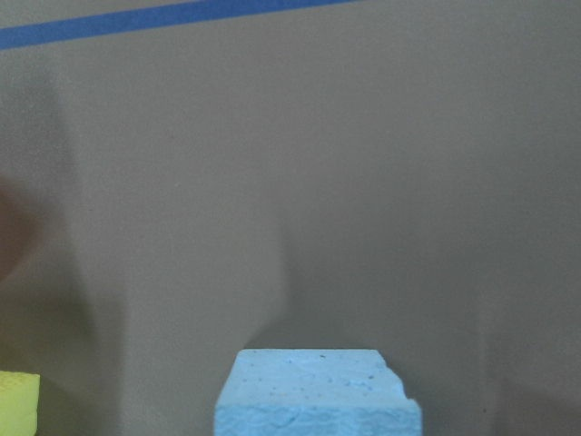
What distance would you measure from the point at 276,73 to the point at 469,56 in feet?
0.29

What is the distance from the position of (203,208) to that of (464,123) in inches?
4.82

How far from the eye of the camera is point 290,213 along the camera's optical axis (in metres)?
0.19

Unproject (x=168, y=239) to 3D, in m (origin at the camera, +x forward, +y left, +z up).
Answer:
(0.187, 0.054, -0.009)

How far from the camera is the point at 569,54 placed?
0.19m

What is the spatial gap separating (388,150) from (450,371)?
10.0 centimetres

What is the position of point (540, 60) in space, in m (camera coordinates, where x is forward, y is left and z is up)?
(0.190, -0.113, 0.072)

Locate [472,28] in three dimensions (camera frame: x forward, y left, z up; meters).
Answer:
(0.191, -0.083, 0.087)

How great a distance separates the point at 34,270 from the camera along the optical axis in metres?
0.19

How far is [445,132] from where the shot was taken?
0.19 metres

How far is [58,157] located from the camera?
19.0 cm

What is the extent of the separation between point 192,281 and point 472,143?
0.14 m

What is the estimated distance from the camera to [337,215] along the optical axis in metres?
0.19

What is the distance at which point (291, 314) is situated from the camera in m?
0.18

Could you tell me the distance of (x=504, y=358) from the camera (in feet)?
0.60

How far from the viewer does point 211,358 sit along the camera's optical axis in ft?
0.60

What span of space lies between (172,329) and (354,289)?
0.268 feet

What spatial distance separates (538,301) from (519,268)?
0.054ft
